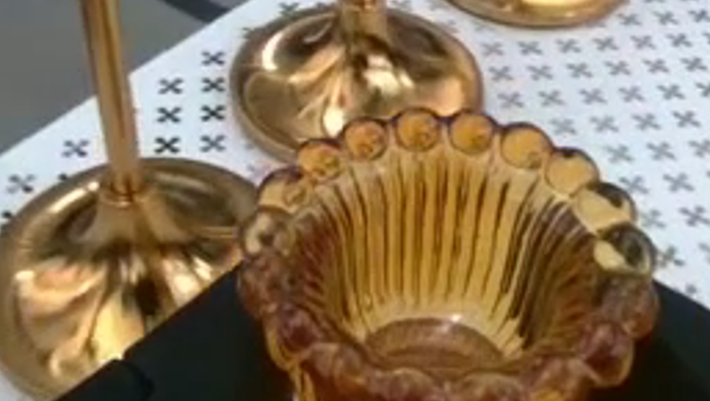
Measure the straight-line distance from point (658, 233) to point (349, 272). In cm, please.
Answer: 13.6 centimeters
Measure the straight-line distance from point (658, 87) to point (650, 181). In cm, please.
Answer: 4.1 centimeters
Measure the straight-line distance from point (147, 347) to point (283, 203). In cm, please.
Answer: 2.5 centimeters
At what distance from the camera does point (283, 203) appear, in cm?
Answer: 9.7 centimeters
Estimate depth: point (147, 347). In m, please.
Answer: 0.078 meters
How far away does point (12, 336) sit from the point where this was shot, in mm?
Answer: 196 millimeters
